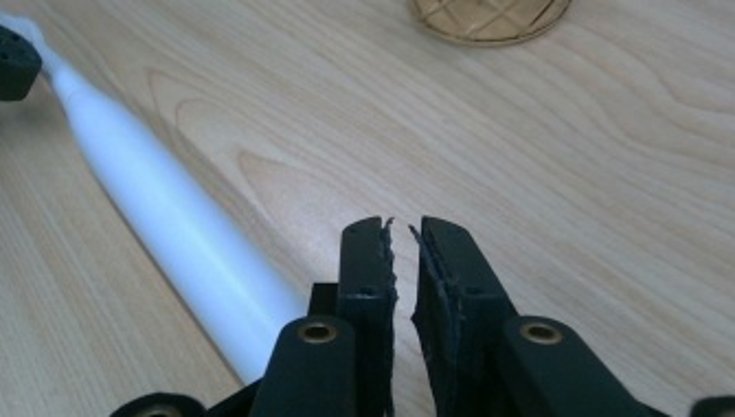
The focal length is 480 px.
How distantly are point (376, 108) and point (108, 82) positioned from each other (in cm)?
12.2

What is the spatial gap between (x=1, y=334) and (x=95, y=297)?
3.2cm

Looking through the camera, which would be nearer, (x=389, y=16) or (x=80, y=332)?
(x=80, y=332)

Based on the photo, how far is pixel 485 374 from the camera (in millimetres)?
74

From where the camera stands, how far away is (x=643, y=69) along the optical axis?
0.178m

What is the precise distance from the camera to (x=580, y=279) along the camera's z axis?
138mm

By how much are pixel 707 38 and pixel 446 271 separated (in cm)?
17.0

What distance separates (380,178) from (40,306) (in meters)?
0.120

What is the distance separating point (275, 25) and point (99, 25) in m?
0.092

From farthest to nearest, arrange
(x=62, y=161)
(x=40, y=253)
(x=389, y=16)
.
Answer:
(x=389, y=16) → (x=62, y=161) → (x=40, y=253)

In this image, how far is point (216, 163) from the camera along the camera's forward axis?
17.7 centimetres

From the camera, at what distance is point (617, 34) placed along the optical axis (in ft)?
0.621

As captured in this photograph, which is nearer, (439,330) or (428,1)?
(439,330)

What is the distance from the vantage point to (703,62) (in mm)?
177

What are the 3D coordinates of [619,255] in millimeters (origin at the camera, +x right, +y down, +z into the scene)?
(74, 14, 140)

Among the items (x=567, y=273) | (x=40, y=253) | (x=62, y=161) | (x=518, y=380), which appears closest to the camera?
(x=518, y=380)

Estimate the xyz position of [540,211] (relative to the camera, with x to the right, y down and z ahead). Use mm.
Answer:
(55, 1, 151)

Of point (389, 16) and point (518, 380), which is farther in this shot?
point (389, 16)

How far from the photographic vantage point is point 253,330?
105mm

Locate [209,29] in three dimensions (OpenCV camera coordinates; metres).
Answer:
(-0.073, -0.082, 0.221)

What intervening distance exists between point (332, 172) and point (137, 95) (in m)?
0.099

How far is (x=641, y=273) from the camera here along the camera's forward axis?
0.137 m

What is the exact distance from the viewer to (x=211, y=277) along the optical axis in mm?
133
